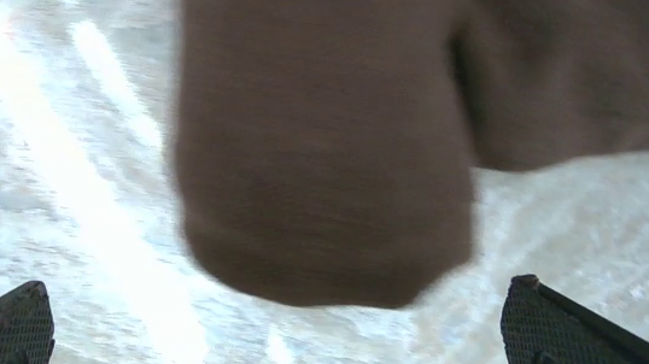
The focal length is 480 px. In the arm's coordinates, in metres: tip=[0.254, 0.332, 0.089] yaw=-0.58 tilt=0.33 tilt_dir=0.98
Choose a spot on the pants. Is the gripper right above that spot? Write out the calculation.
Pants: at (323, 83)
Going straight down, the gripper lands at: (276, 290)
Gap right in the picture ≈ 0.009 m
Gap up in the picture ≈ 0.044 m
Picture right, in the arm's axes = (cos(yaw), sin(yaw)) = (cos(-0.58), sin(-0.58)) = (0.836, -0.548)
Picture up, in the arm's axes = (-sin(yaw), cos(yaw)) = (0.548, 0.836)
Move = gap right × picture right + gap up × picture up = 0.009 × (0.836, -0.548) + 0.044 × (0.548, 0.836) = (0.032, 0.032) m
Target = tip + move = (0.254, 0.332) + (0.032, 0.032) = (0.286, 0.364) m
Length of the move = √(0.032² + 0.032²) = 0.045 m
Lined up (within 0.02 m)? 0.045 ≥ 0.02, so no
